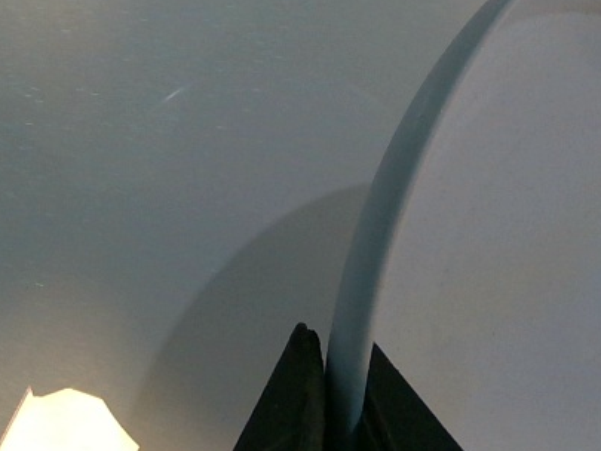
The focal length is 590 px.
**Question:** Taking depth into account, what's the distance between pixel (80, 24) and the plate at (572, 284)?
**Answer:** 0.141 meters

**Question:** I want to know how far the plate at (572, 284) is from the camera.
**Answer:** 0.150 meters

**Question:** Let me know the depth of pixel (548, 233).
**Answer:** 0.144 meters

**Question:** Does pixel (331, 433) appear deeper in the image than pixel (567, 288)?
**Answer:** No

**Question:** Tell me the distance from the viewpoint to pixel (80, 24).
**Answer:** 0.149 meters

